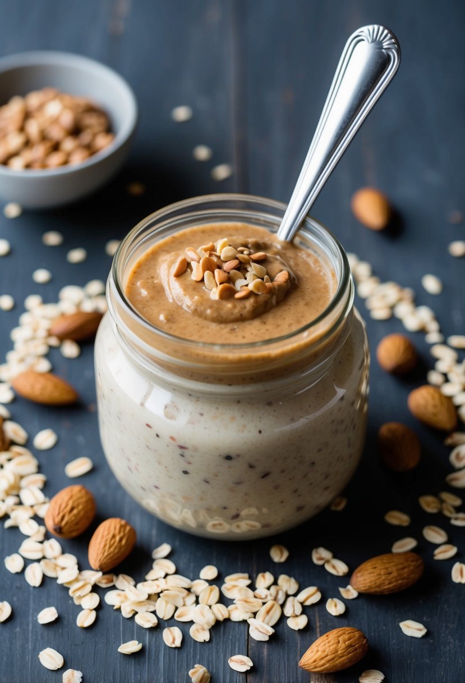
The camera is separated from the jar of overnight oats at (231, 369) by 35.4 centimetres.
The camera sees the jar rim at (211, 209) at a depth of 41.0 centimetres.
Out of the metal spoon and pixel (58, 440), the one further from the camera is pixel (58, 440).
From the jar rim at (211, 209) to the whole almond at (388, 573) it is 13.5 centimetres.
